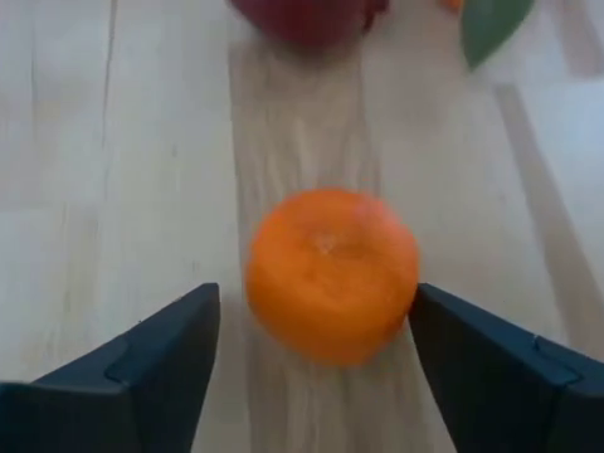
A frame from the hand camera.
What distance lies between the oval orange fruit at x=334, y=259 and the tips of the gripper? 1.6 centimetres.
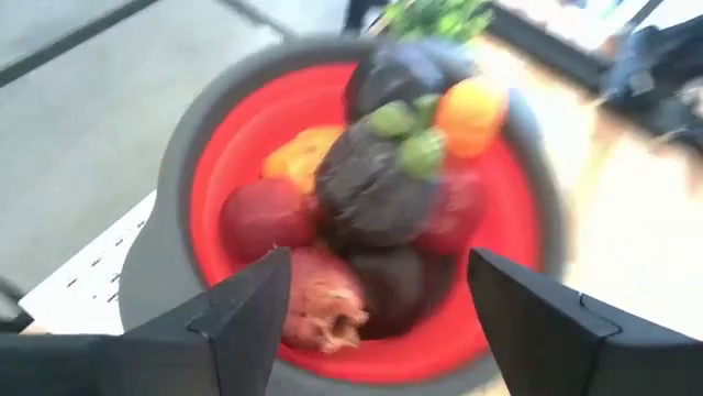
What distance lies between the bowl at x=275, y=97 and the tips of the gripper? 14.3 centimetres.
